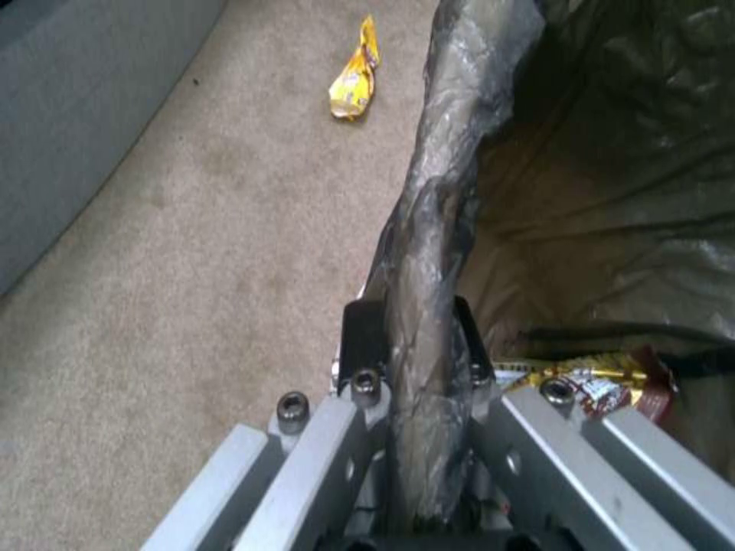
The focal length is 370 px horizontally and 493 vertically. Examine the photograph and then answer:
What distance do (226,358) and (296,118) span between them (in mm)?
352

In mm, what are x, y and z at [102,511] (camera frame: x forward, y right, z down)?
(376, -266, 177)

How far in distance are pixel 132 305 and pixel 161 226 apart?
0.101 meters

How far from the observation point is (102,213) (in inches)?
20.99

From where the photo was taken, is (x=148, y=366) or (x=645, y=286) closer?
(x=645, y=286)

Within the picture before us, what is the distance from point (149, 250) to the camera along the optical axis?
0.517 metres

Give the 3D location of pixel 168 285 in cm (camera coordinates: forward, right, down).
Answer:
(49.7, -26.2, 0.6)

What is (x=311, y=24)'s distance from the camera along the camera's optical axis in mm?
778

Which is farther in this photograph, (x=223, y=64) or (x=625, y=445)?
(x=223, y=64)

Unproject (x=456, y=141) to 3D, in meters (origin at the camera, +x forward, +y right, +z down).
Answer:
(0.111, 0.027, -0.031)

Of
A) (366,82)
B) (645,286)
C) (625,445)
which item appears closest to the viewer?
(625,445)

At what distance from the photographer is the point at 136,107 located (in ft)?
1.895

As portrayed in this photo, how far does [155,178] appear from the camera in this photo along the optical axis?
571 mm

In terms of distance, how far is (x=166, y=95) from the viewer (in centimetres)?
63.8

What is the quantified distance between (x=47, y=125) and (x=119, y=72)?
0.123m

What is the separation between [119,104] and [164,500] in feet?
1.383

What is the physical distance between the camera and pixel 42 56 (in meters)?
0.412

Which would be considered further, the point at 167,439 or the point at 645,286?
the point at 167,439

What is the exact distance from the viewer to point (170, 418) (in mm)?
423

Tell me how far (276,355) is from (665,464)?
0.429 meters

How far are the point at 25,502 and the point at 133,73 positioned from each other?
43.6 cm

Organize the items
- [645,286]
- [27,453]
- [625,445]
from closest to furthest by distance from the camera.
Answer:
[625,445], [645,286], [27,453]

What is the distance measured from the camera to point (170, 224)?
538mm
